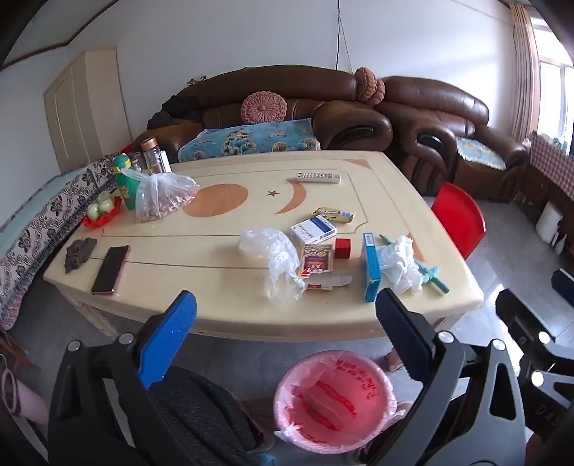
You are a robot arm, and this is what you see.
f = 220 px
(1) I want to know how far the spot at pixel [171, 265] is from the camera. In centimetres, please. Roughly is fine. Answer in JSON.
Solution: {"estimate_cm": 44}
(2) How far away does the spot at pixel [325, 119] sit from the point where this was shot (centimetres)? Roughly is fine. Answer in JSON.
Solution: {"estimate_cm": 123}
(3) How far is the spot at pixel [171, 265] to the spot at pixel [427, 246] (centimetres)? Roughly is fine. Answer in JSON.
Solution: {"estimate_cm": 58}
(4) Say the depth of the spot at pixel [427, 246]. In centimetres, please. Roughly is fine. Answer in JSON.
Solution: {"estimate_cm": 43}
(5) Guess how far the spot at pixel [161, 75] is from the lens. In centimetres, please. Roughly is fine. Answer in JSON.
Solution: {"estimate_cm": 166}
